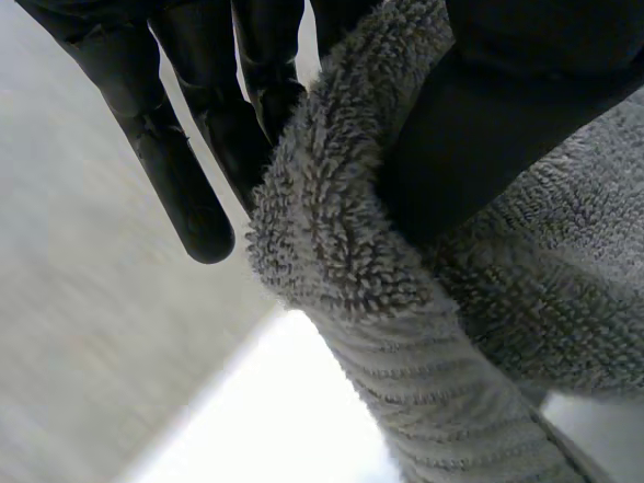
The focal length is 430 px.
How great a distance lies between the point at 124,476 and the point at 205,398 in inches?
5.82

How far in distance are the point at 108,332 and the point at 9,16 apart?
1.363ft

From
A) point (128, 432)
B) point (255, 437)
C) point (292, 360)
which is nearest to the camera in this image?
point (255, 437)

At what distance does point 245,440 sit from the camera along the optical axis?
0.429 metres

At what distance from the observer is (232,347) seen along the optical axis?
639 millimetres

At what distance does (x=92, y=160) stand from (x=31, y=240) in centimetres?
12.7

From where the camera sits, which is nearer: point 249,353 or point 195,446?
point 195,446

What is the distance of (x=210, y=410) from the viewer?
0.550 m

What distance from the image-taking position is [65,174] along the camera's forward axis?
563 millimetres

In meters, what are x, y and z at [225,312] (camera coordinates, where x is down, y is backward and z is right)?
(0.105, -0.636, -0.143)

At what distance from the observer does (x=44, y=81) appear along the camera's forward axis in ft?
1.826

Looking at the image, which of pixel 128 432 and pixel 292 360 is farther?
pixel 128 432

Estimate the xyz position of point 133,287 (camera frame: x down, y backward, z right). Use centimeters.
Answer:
(6.3, -59.0, -25.9)

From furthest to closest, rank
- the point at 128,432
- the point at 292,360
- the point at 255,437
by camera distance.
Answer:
1. the point at 128,432
2. the point at 292,360
3. the point at 255,437

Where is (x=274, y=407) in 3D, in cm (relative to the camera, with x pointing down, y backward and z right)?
(17.2, -44.0, -4.9)

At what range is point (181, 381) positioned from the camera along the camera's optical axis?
0.611m

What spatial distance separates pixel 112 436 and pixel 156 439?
0.057 meters

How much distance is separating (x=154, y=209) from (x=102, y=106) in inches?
5.94

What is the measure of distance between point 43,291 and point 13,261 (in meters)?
0.051

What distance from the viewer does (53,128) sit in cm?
55.9

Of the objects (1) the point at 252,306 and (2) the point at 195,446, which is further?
(1) the point at 252,306

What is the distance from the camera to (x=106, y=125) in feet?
1.909

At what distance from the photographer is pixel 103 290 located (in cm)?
57.7
